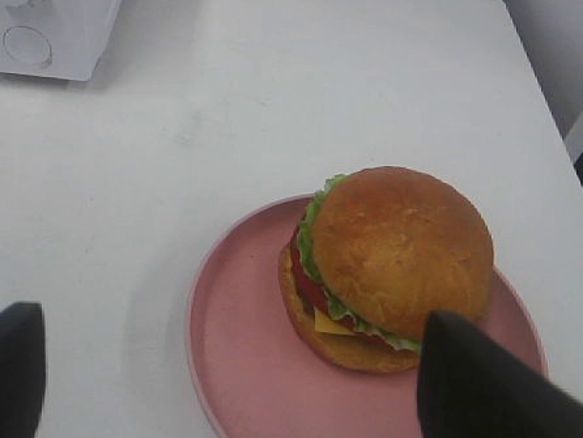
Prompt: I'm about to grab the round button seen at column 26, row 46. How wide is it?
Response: 1.4 inches

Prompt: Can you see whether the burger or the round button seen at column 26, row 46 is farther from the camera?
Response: The round button is deeper.

